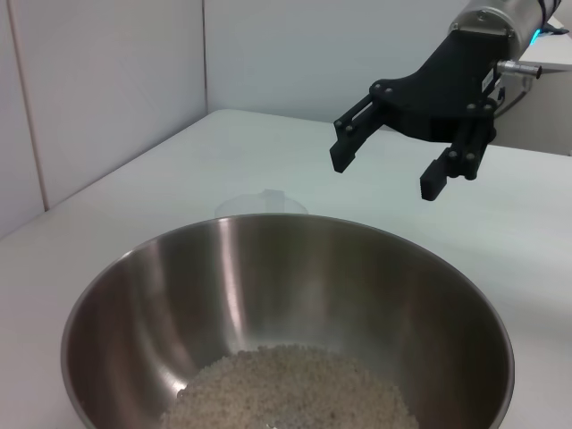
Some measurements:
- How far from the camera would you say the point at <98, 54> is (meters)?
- about 0.595 m
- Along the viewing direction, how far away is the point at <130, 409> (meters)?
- about 0.303 m
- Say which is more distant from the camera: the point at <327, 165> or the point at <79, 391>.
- the point at <327, 165>
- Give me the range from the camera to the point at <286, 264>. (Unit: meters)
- about 0.389 m
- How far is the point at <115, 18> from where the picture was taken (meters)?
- about 0.615 m
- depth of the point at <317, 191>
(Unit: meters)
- about 0.620 m
